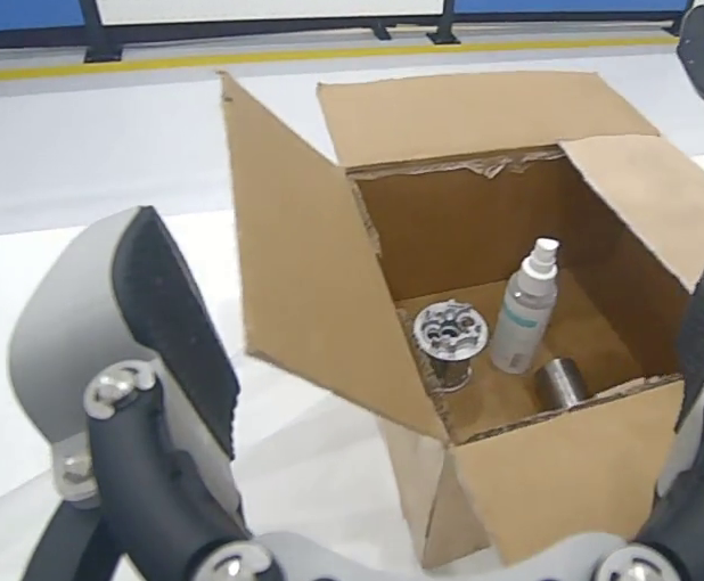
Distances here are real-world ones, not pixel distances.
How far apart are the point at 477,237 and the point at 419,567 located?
10.56 inches

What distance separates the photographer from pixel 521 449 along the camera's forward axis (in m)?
0.255

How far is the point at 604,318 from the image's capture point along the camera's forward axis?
50.7 centimetres

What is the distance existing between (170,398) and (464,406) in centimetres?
39.0

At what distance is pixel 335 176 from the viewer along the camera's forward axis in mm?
388

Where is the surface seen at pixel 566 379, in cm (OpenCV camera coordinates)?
(17.0, 7.2, 42.1)

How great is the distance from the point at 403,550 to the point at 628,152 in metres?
0.360

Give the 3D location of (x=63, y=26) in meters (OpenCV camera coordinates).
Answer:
(-1.134, -1.029, 2.152)

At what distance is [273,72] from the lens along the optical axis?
7.128 ft

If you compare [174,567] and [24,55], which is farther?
[24,55]

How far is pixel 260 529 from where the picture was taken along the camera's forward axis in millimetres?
403

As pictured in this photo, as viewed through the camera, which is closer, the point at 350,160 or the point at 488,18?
the point at 350,160

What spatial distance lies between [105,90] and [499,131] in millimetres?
2018

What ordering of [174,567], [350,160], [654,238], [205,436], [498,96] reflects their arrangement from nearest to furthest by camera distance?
[174,567] → [205,436] → [654,238] → [350,160] → [498,96]

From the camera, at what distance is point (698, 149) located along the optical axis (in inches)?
72.25

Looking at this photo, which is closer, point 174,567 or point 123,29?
point 174,567

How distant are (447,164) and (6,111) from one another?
6.814ft

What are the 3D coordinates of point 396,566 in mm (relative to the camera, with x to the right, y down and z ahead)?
(31, 184, 381)

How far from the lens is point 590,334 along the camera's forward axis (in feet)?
1.631

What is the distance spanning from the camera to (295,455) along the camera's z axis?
43.7 centimetres

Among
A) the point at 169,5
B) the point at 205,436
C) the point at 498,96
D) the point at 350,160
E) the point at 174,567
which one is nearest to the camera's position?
the point at 174,567

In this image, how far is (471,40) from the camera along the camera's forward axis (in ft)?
8.039

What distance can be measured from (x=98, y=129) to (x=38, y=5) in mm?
663
